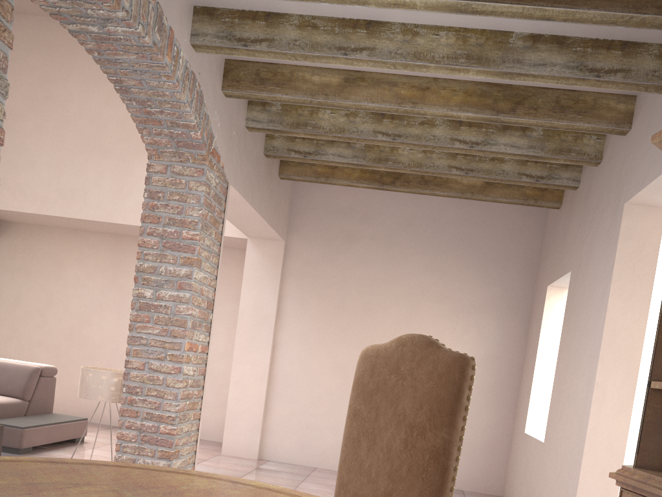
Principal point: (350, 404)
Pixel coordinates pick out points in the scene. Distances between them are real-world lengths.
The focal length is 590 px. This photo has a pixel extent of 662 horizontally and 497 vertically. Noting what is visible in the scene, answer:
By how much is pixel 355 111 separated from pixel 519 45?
4.72ft

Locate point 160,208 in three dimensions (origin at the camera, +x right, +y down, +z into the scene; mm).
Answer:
(-1205, -1248, 3713)

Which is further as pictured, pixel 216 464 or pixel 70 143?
pixel 70 143

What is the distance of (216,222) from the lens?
3.97m

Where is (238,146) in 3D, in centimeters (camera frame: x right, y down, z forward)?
(-80, -184, 416)

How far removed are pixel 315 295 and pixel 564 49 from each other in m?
3.39

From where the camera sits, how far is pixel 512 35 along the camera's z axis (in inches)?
118

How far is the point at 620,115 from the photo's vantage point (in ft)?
11.4

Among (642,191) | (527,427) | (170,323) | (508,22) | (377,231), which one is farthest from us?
(377,231)

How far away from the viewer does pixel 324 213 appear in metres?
5.93

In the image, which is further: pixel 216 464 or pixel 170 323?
pixel 216 464

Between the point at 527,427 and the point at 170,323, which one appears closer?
the point at 170,323

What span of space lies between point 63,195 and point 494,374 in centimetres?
487

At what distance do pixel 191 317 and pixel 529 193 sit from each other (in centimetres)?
316

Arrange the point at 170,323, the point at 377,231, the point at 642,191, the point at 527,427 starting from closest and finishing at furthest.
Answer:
the point at 642,191 < the point at 170,323 < the point at 527,427 < the point at 377,231

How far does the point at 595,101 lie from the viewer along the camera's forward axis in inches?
137

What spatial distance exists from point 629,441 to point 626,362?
16.3 ft

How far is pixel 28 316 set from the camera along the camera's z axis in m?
7.03

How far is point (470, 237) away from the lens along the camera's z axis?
5793 millimetres

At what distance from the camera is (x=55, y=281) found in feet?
22.9

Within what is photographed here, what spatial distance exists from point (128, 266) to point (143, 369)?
3.61 meters

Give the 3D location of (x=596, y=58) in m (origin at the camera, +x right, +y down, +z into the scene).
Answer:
(1.25, -1.76, 2.97)

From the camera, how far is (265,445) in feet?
20.1
